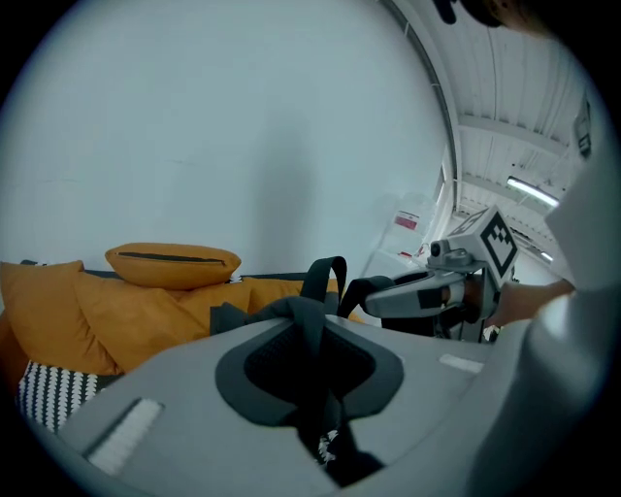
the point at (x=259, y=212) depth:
0.50 metres
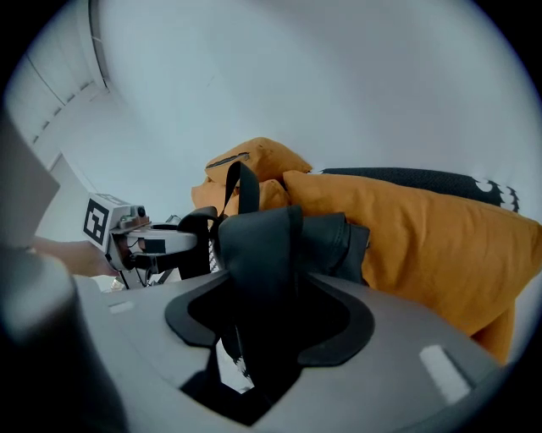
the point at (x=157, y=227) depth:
0.18 metres
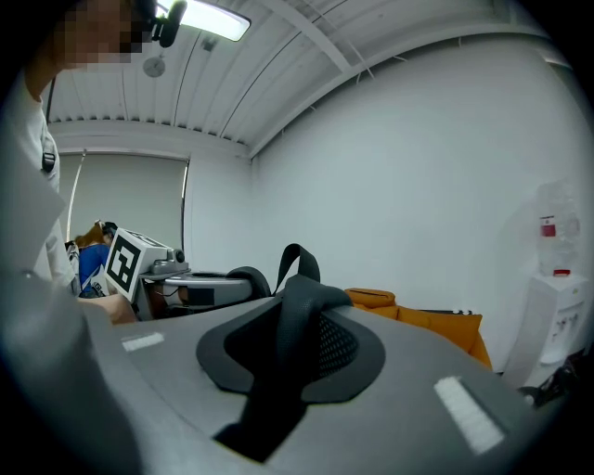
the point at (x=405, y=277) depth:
0.80 metres
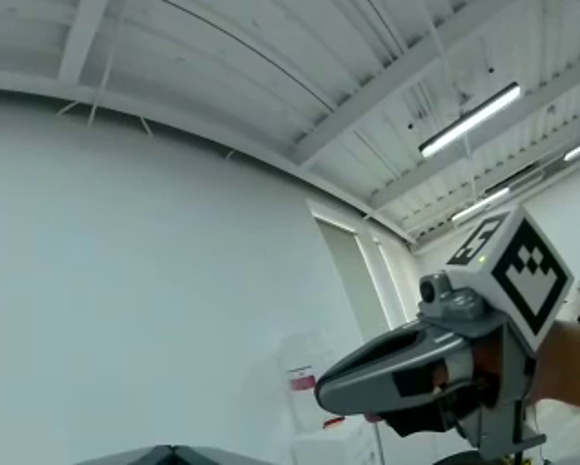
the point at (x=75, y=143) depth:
1.13 metres
